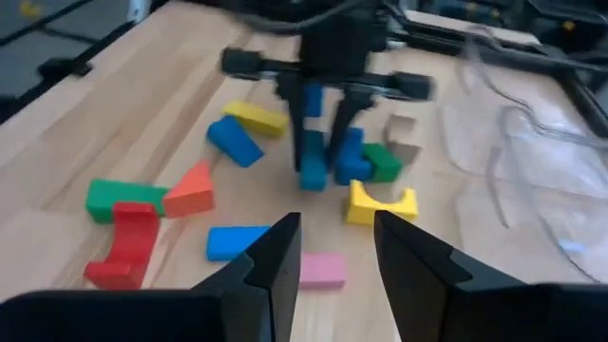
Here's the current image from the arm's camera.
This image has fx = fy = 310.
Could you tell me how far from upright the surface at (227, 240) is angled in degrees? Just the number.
87

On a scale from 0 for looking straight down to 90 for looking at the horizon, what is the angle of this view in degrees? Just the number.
42

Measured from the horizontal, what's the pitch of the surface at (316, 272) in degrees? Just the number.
1

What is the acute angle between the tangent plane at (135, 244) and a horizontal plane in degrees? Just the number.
17

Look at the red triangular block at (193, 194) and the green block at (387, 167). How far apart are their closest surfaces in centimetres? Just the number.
15.8

